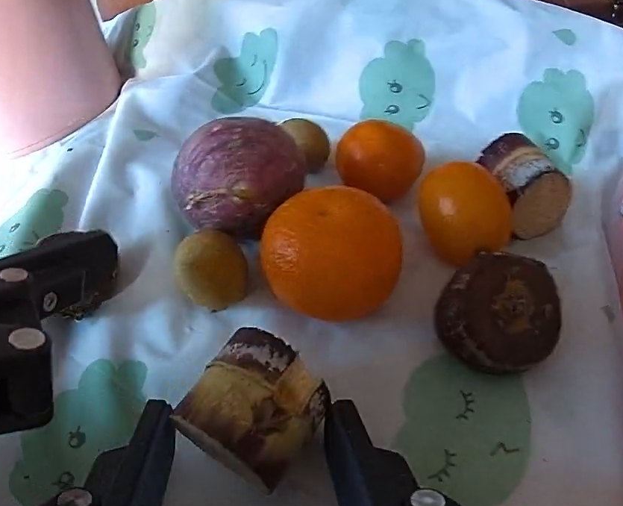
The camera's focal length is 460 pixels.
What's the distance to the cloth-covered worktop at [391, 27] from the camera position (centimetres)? Somewhere near 25.2 cm.
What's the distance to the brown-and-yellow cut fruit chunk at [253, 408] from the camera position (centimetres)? Somewhere near 9.8 cm.
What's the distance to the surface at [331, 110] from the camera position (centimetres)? Somewhere near 25.9 cm.
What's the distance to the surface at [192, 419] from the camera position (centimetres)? Somewhere near 9.8 cm.
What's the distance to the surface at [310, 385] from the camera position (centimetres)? Somewhere near 10.8 cm.
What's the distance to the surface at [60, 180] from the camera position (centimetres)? Somewhere near 21.8 cm.
